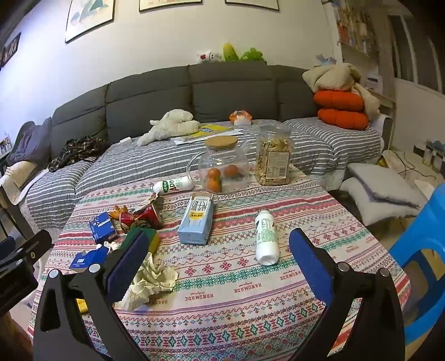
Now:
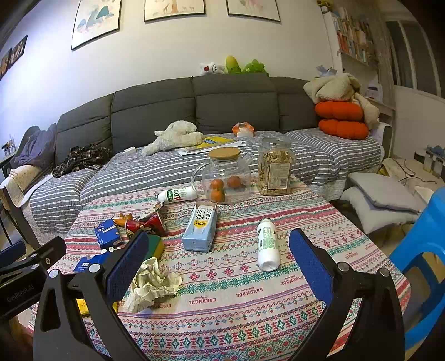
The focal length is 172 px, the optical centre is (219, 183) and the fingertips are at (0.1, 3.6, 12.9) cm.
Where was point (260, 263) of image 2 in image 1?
[258, 257]
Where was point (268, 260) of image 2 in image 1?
[267, 254]
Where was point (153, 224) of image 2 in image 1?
[148, 216]
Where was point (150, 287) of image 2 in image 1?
[145, 284]
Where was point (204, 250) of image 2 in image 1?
[201, 243]
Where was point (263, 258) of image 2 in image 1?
[261, 252]
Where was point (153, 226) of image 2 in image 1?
[148, 218]
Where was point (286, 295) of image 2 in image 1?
[285, 291]
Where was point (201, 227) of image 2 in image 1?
[197, 219]
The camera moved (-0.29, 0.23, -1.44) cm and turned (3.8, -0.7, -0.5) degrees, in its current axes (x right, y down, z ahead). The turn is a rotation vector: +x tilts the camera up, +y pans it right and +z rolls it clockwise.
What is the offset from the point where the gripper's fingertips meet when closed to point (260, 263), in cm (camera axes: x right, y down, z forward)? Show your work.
Same point in image 1: (258, 257)
Lens distortion: too large to triangulate
Depth: about 24.4 cm
Right of the camera: about 6.5 cm
Down from the camera: about 12.6 cm
From the fingertips = (right, down, depth) - fingertips = (6.5, 12.6, 24.4) - (0.1, 3.6, 12.9) = (6.4, 9.0, 11.5) cm
Is that point where the fingertips would close? no
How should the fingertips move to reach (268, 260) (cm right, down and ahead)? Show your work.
Same point in image 1: (267, 254)
Lens distortion: too large to triangulate
Depth: about 23.7 cm
Right of the camera: about 7.6 cm
Down from the camera: about 11.8 cm
From the fingertips = (right, down, depth) - fingertips = (7.6, 11.8, 23.7) - (0.1, 3.6, 12.9) = (7.5, 8.2, 10.8) cm
Is that point where the fingertips would close? no
